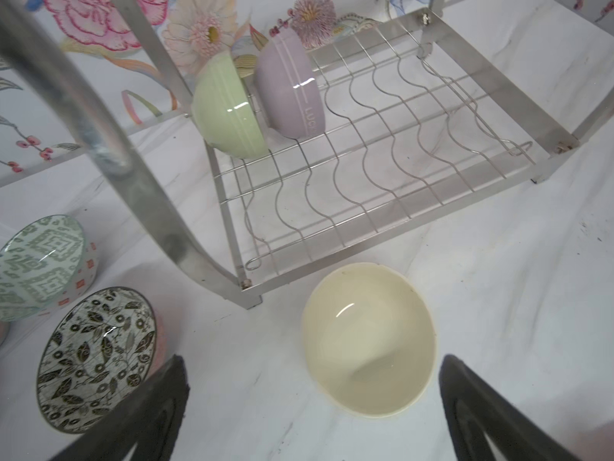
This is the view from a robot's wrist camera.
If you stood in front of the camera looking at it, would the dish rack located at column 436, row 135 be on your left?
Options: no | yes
yes
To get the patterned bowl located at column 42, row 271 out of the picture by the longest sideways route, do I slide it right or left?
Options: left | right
right
